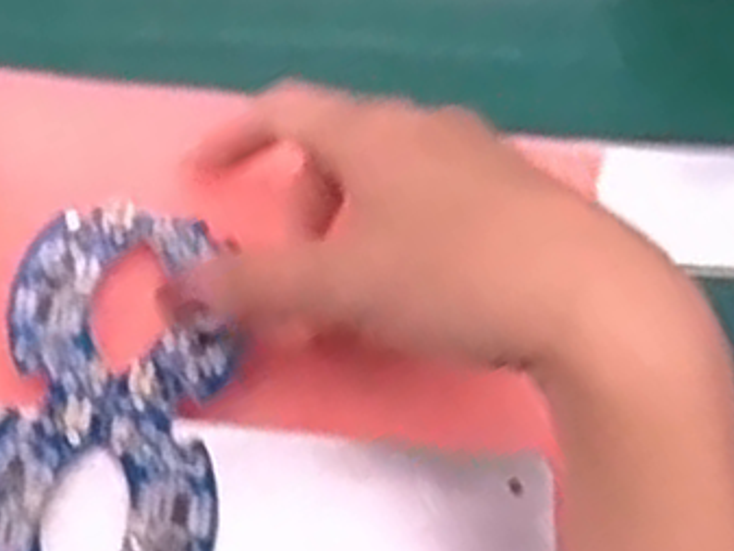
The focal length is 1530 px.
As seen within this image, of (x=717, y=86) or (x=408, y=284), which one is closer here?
(x=408, y=284)

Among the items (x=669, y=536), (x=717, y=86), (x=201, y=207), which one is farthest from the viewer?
(x=717, y=86)

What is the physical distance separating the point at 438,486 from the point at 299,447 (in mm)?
39

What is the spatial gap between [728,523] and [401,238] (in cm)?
9.6

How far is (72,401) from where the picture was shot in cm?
41.0

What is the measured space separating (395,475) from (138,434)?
72 mm

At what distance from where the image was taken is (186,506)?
40.1 centimetres

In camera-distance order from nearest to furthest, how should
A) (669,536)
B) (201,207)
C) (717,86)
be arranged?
(669,536), (201,207), (717,86)

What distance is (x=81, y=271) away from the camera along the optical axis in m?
0.432

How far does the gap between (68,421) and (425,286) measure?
0.363 ft

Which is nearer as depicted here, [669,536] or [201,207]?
[669,536]

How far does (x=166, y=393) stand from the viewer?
41.9 centimetres

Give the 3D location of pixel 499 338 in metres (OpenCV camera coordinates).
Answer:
(0.030, 0.014, 0.352)

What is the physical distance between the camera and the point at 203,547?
39.6 cm

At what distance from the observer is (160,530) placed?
1.302 ft

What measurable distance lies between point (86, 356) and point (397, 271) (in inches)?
4.09

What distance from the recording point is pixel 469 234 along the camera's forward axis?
1.169 feet

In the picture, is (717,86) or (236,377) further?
(717,86)

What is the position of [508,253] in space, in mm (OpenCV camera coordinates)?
(32, -5, 350)

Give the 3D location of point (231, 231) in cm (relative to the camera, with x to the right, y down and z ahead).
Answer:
(-4.0, -1.3, 44.8)

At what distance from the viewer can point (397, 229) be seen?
36.6 centimetres

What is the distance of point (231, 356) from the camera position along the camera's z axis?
424 millimetres
